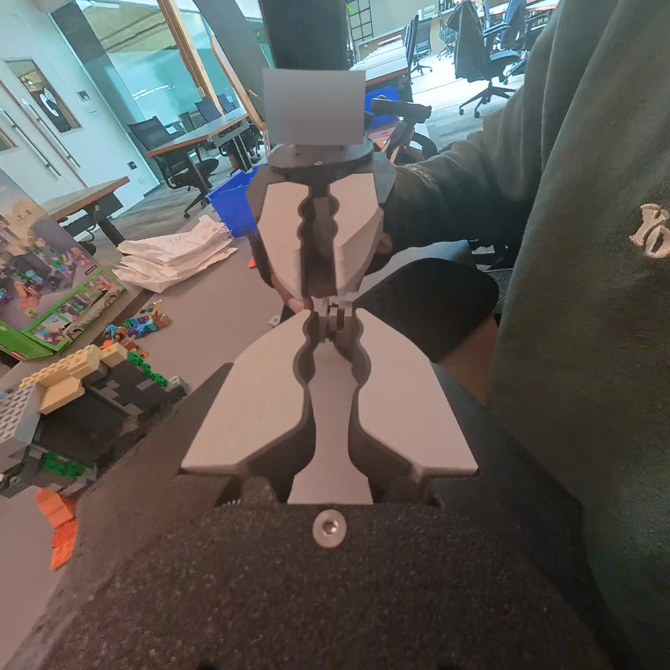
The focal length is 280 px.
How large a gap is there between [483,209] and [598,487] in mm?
278

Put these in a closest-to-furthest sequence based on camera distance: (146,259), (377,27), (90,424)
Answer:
(90,424) → (146,259) → (377,27)

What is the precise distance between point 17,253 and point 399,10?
22.193 ft

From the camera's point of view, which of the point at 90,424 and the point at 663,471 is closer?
the point at 663,471

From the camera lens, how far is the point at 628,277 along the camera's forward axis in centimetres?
13.1

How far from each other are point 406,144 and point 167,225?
376.5 cm

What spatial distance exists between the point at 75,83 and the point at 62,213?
4.91m

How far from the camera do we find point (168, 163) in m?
3.03

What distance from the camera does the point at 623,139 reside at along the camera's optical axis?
137 millimetres

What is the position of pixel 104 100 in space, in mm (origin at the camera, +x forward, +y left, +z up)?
(4662, 3828, 3886)

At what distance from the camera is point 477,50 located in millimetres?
2826

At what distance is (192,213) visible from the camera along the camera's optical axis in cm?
353.7

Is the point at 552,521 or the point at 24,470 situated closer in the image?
the point at 552,521

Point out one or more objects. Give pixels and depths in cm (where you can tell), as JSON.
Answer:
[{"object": "brick build", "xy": [72, 409]}, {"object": "counter", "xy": [203, 319], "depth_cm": 44.0}]

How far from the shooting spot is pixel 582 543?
12.8 centimetres

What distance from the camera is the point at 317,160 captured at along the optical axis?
18.0cm

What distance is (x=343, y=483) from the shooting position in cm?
21.7

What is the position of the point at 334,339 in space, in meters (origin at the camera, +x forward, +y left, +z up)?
(0.130, 0.000, -0.002)
